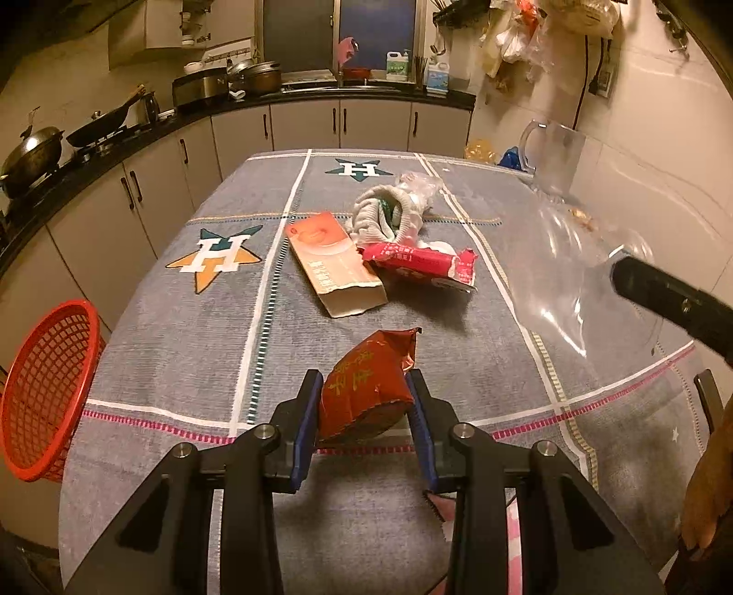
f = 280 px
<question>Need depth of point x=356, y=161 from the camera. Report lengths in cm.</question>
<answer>approx. 44.5 cm</answer>
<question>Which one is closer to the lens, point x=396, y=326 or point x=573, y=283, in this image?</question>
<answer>point x=396, y=326</answer>
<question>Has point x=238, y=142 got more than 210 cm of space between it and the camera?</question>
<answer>no</answer>
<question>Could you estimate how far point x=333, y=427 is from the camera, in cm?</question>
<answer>approx. 9.7 cm</answer>
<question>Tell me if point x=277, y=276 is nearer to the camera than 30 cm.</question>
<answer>yes</answer>
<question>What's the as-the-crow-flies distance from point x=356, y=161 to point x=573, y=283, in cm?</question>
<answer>approx. 38.6 cm</answer>
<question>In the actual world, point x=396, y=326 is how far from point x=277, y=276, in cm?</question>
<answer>approx. 10.5 cm</answer>
